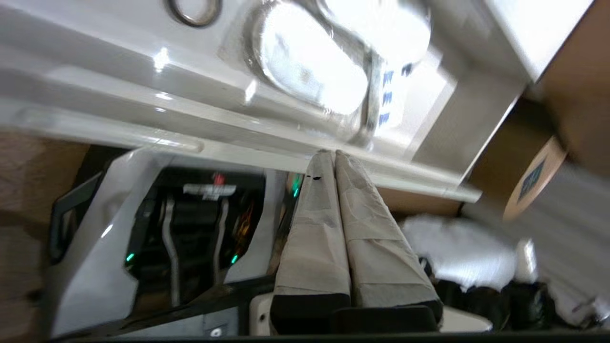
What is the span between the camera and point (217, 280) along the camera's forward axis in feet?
3.07

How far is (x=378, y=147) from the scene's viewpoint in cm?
76.1

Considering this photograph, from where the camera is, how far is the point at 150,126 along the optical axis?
25.0 centimetres

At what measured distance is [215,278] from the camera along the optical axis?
92.6cm

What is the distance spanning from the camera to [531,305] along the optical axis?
19.63 inches

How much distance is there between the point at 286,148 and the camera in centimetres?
35.0

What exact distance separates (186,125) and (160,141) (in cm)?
3.3

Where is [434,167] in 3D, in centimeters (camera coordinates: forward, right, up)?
(83.4, 34.9, 2.3)

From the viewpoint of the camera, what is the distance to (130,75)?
39.6 cm

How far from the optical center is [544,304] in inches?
19.72

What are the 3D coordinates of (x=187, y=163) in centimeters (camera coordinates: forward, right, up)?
(68.3, -26.1, 2.8)

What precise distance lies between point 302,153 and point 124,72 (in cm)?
25.3

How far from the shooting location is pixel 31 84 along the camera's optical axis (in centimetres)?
20.8

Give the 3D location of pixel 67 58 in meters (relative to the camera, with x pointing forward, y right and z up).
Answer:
(0.351, -0.273, 0.134)

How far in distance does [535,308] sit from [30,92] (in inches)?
26.97
